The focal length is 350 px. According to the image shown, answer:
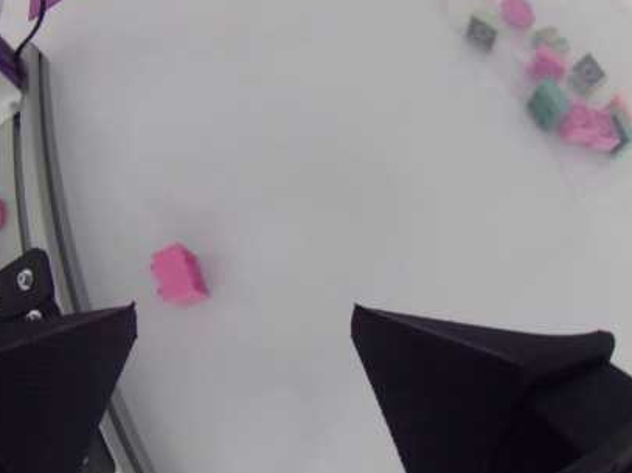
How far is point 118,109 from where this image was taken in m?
0.26

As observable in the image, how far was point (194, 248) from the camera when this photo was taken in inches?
8.96

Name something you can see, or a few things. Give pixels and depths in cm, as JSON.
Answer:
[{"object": "pink brick", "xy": [179, 273], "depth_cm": 19.1}]

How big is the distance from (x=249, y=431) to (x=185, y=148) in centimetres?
20.8

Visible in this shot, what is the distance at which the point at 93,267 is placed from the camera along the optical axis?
0.22 m

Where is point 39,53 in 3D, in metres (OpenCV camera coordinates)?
(-0.305, -0.213, 0.270)

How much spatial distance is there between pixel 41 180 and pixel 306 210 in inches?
8.09

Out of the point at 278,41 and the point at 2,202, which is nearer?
the point at 2,202

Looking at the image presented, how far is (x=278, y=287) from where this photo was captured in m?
0.22

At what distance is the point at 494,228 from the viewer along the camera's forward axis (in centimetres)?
23.0

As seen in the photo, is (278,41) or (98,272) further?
(278,41)

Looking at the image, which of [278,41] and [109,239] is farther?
[278,41]

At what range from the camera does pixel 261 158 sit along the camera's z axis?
0.807ft

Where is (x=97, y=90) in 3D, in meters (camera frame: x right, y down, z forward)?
(-0.206, -0.143, 0.272)

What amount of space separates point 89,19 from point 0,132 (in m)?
0.20

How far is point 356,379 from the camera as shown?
0.20 meters

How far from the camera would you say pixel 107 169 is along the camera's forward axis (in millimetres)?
246

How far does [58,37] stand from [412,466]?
0.52 m
